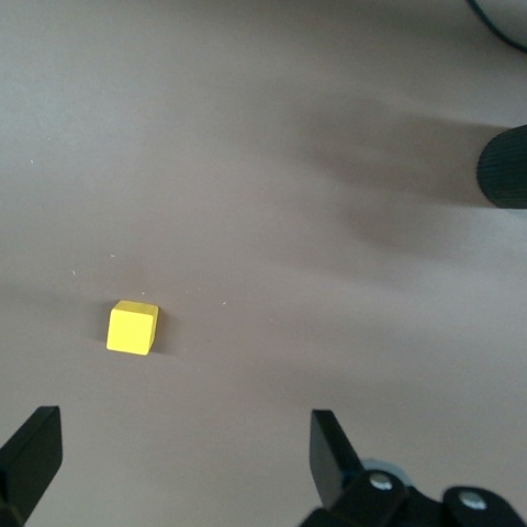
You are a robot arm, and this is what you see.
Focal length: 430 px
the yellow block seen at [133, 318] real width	6 cm.
